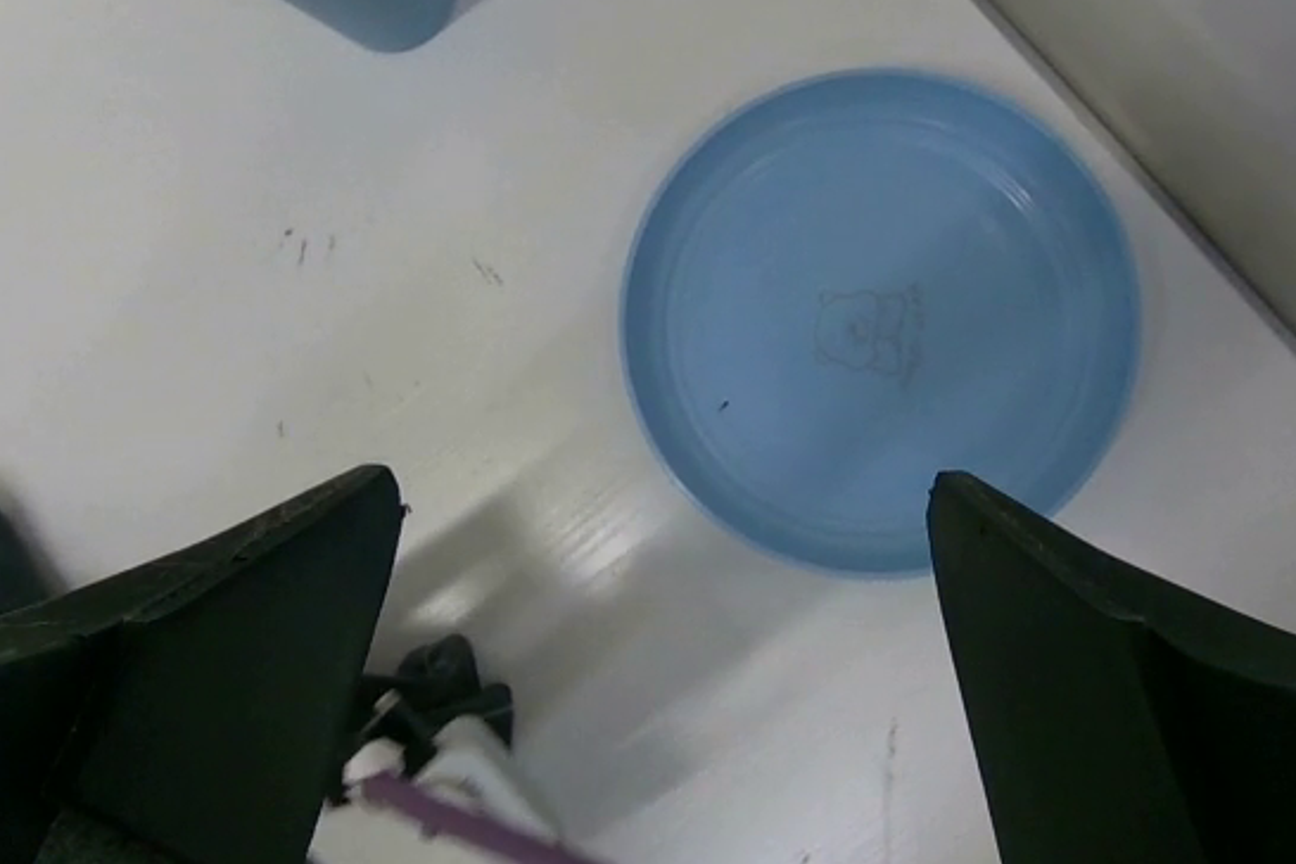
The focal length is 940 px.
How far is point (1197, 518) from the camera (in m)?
0.369
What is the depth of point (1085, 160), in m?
0.384
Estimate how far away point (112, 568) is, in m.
0.419
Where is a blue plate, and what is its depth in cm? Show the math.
Location: (881, 295)
Edge pixels: (645, 428), (1111, 208)
Apparent size = √((1111 - 645)² + (428 - 208)²) = 515 px
Actual size ≈ 20.7 cm
Distance = focal length · actual size / apparent size = 940 · 20.7 / 515 = 37.8 cm
